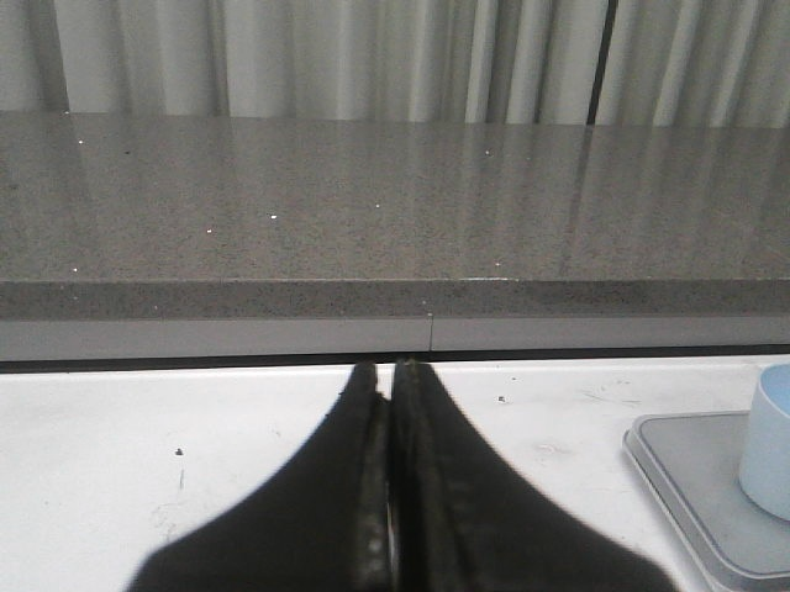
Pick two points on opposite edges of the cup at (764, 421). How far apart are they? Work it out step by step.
Actual size ≈ 9.2 cm
Opposite edges: (764, 369), (764, 509)
Size in pixels = 509 - 369 = 140 px
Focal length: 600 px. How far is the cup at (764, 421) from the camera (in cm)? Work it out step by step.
Distance from the camera = focal length · actual size / size in pixels = 600 · 9.2 / 140 = 39.4 cm
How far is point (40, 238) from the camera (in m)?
0.603
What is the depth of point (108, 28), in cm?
102.6
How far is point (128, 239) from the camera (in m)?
0.608
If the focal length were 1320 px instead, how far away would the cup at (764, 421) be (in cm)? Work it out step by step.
Distance from the camera = focal length · actual size / size in pixels = 1320 · 9.2 / 140 = 86.7 cm
